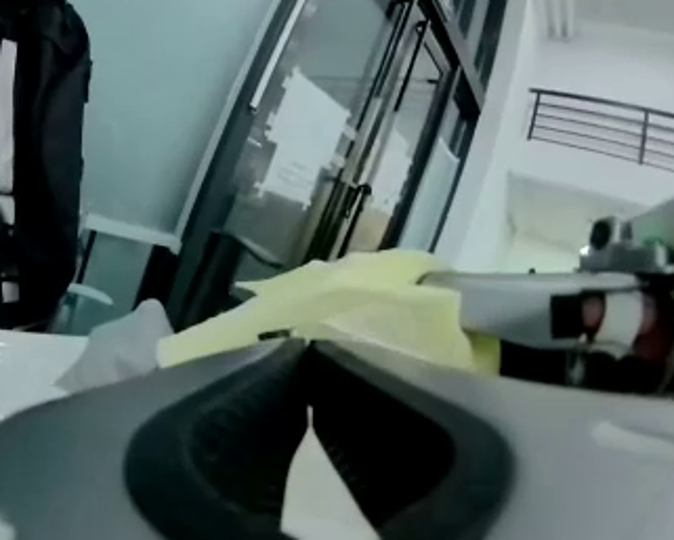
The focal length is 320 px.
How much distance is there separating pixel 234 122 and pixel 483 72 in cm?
324.8

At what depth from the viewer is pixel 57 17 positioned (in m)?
0.26

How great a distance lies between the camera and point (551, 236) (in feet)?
17.42

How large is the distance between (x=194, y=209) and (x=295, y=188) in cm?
53.7

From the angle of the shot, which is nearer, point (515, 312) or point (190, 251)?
point (515, 312)

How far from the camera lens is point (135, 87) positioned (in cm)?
76.8

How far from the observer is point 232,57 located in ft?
3.14

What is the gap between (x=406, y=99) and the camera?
1.90m

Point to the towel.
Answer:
(351, 309)

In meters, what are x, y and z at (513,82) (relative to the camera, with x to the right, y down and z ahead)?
(2.028, -1.939, 2.880)

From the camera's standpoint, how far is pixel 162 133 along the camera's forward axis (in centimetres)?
91.5

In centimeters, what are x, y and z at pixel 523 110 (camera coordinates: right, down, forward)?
(261.0, -200.8, 363.1)

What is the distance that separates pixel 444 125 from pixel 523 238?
438.7 centimetres

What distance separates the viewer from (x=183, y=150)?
1002mm

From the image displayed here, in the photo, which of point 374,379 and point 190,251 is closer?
point 374,379

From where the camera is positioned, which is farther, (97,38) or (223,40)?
(223,40)

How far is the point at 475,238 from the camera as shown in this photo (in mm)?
3394

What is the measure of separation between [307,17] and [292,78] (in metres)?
0.27
